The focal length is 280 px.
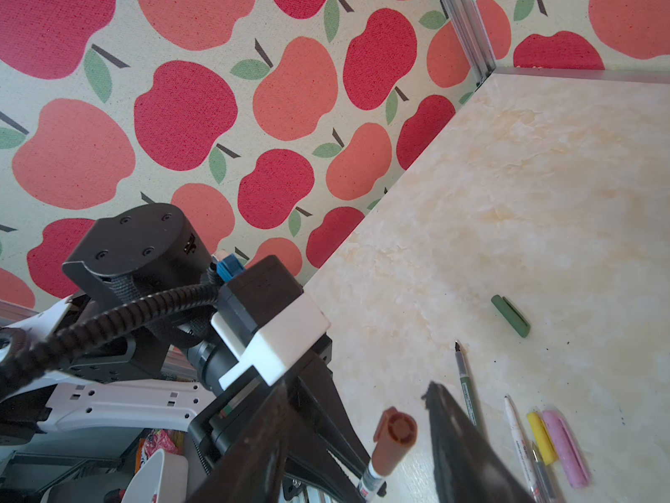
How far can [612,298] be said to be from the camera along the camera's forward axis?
0.285 m

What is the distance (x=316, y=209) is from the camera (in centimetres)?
68.5

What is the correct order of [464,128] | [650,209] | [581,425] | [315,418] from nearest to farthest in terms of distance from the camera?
[315,418] < [581,425] < [650,209] < [464,128]

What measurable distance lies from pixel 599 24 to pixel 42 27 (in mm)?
815

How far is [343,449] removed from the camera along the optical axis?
0.183m

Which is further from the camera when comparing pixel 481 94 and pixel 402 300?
pixel 481 94

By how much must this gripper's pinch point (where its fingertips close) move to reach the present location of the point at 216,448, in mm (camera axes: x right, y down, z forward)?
(-73, 57, 73)

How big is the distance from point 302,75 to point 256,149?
16.3 cm

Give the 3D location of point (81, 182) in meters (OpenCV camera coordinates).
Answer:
(-0.438, -0.113, 0.521)

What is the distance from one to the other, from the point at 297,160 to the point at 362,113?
17.2 cm

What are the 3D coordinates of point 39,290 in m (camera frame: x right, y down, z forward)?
(-0.561, 0.068, 0.589)

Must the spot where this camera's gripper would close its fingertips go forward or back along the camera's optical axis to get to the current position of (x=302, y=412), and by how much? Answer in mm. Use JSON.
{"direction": "forward", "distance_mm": 105}

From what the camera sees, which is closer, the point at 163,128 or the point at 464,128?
the point at 163,128

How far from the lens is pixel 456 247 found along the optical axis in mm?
453

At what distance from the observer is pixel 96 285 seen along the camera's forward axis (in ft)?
0.611

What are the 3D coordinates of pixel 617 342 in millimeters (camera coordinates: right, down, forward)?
(290, 87, 268)

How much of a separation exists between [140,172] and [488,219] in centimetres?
62.0

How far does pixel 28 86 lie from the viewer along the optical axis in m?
0.438

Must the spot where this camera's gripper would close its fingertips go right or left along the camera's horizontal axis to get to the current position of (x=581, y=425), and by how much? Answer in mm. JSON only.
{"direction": "right", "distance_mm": 236}

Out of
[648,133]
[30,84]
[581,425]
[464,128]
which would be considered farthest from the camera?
[464,128]

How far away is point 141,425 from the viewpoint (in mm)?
391

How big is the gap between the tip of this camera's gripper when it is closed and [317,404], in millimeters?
97

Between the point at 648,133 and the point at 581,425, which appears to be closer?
the point at 581,425

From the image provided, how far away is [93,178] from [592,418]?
0.771 m

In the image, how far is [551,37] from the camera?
459mm

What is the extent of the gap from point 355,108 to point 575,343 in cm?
54.2

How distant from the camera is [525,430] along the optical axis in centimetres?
29.3
